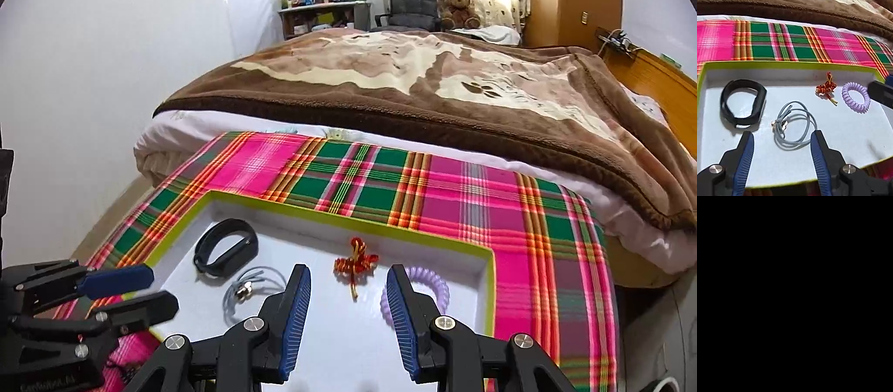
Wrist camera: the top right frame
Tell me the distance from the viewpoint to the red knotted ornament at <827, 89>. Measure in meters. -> around 0.252 meters
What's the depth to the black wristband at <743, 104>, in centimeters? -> around 21.3 centimeters
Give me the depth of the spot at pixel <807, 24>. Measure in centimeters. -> around 47.6 centimeters
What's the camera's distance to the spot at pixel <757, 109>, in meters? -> around 0.192 meters
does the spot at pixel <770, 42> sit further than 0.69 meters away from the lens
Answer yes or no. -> no
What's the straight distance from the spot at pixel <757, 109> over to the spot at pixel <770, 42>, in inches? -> around 6.3 inches
